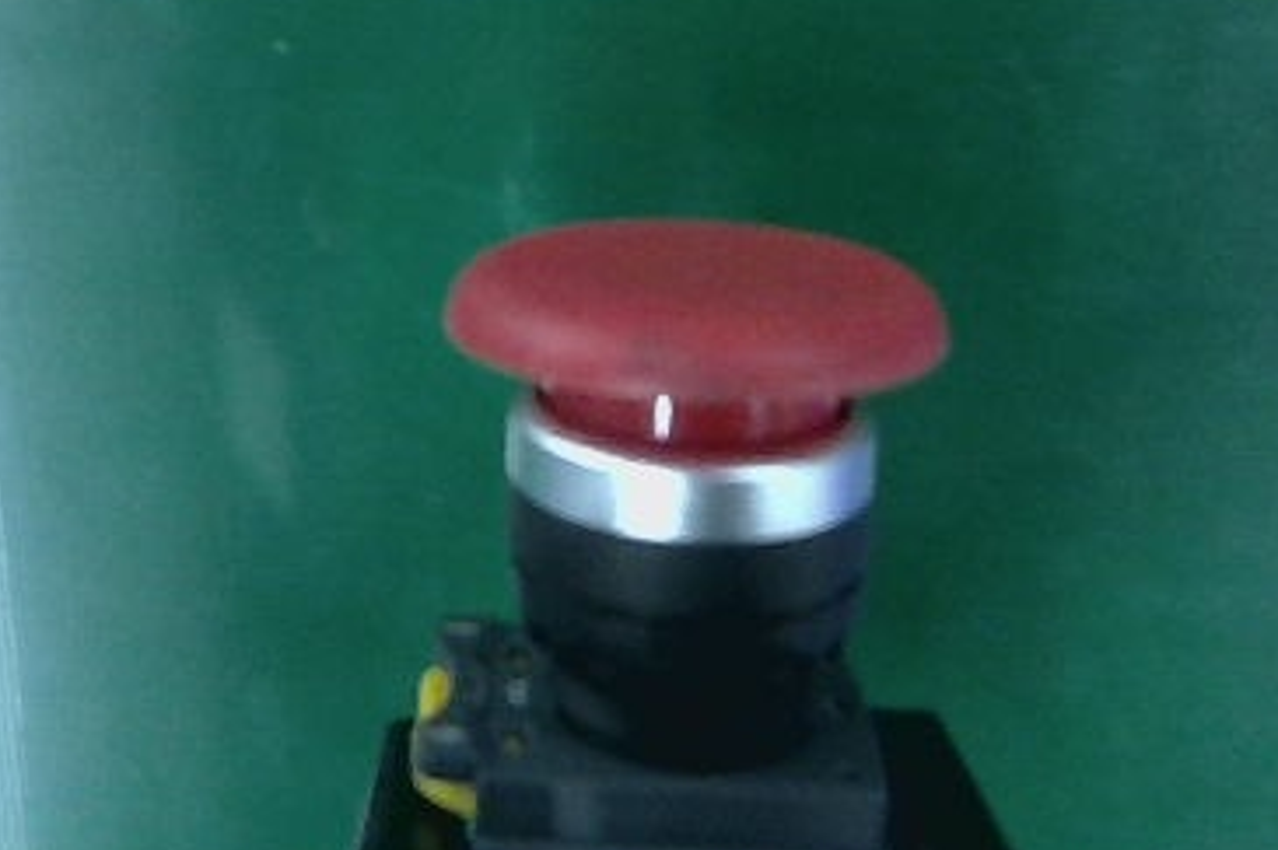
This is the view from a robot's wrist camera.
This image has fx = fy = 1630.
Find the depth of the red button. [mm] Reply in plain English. 135 millimeters from the camera.
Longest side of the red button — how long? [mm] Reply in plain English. About 44 millimeters, I think.
